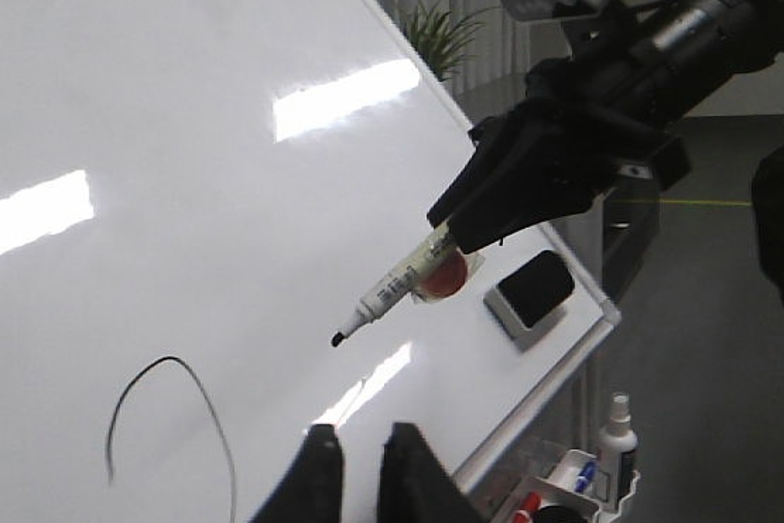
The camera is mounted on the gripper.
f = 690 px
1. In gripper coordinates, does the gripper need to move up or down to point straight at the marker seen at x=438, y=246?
Shift down.
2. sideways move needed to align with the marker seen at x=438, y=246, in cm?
Probably 4.3 centimeters right.
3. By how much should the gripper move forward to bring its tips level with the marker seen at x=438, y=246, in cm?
About 24.2 centimeters.
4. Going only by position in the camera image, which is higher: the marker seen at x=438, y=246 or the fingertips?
The marker seen at x=438, y=246 is higher in the camera image.
